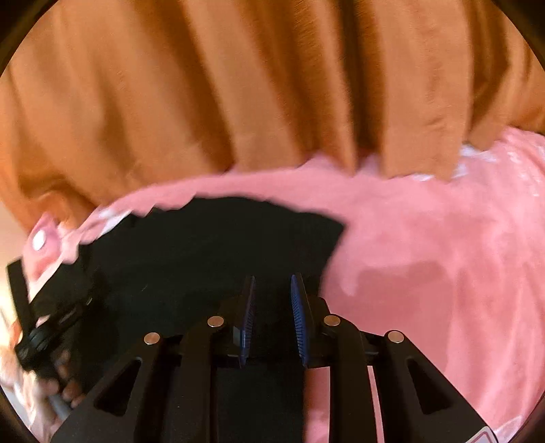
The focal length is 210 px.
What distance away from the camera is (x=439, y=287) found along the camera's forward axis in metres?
0.134

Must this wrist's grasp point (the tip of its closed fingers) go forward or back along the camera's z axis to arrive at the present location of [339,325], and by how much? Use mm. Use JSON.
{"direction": "back", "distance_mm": 55}

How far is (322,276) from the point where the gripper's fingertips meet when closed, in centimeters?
5.5

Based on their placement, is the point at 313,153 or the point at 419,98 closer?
the point at 419,98

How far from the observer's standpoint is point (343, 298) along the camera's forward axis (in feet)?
0.509

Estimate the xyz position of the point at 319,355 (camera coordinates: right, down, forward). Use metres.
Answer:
(0.016, 0.049, 0.064)

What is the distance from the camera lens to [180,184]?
0.946 feet

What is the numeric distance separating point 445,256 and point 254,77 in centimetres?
26.8

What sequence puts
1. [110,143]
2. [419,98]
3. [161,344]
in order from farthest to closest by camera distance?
[110,143] → [419,98] → [161,344]

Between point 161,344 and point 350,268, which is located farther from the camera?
point 350,268

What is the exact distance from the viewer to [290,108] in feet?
0.763

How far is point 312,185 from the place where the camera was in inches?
9.54

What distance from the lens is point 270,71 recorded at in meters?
0.191

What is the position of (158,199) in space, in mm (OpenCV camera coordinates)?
(-174, -35, 280)

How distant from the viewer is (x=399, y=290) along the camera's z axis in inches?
5.75

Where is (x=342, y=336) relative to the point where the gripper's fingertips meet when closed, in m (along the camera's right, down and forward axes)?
(0.025, 0.006, -0.061)

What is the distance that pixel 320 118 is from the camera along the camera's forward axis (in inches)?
9.44

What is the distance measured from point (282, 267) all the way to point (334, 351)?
0.113 m

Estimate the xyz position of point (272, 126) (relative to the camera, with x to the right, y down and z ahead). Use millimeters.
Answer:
(-2, -117, 236)

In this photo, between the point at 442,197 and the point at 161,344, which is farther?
the point at 442,197

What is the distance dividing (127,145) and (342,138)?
0.998ft

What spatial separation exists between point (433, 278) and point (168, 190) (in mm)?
347

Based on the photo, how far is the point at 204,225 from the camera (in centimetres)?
22.5

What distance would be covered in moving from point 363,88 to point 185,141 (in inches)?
9.38

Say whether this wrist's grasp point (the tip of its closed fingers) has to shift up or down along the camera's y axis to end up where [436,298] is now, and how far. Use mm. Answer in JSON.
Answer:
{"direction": "down", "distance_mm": 27}

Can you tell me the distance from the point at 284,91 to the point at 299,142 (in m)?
0.071

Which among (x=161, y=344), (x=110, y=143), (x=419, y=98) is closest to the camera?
(x=161, y=344)
